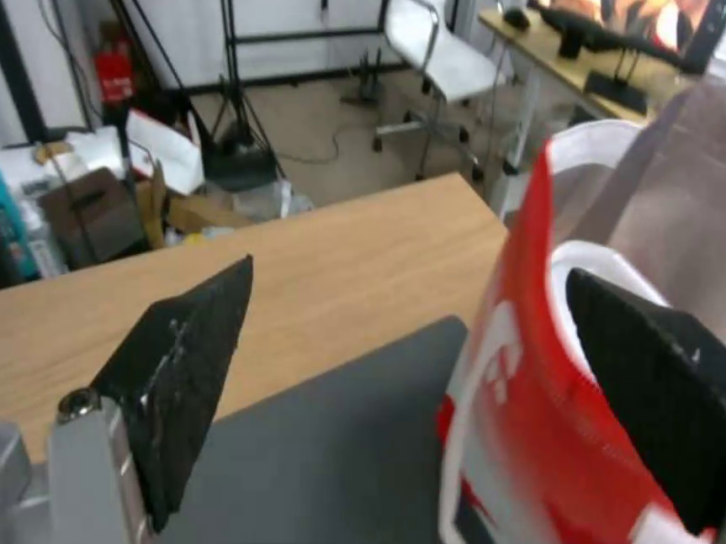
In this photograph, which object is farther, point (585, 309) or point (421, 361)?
point (421, 361)

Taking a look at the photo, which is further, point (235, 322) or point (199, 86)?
point (199, 86)

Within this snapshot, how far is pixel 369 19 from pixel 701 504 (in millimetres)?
3306

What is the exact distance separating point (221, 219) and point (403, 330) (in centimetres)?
140.9

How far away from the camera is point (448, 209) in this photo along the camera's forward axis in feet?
2.393

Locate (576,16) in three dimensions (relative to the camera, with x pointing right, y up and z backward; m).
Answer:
(0.592, 0.531, -1.118)

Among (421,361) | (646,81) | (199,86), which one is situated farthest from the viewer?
(199,86)

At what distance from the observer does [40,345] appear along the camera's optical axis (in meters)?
0.484

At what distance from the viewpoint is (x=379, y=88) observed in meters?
3.064

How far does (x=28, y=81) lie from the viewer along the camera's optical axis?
104.5 centimetres

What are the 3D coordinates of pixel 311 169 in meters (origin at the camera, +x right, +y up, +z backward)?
(-0.283, 0.433, -2.327)

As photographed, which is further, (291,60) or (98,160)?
(291,60)

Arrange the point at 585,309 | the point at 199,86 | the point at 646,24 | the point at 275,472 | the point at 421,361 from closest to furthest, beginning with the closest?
the point at 585,309
the point at 275,472
the point at 421,361
the point at 646,24
the point at 199,86

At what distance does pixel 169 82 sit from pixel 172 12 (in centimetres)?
30.9

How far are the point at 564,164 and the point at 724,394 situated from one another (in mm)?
263

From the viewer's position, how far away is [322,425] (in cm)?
45.2

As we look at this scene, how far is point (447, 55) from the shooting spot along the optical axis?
7.317 feet

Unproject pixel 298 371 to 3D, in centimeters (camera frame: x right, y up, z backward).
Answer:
(-7.7, -8.9, -49.3)

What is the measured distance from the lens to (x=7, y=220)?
783 mm

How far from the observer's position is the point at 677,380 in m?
0.081

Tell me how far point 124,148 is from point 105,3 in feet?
5.371

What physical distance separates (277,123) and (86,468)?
105.28 inches

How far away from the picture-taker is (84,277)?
55.8 cm
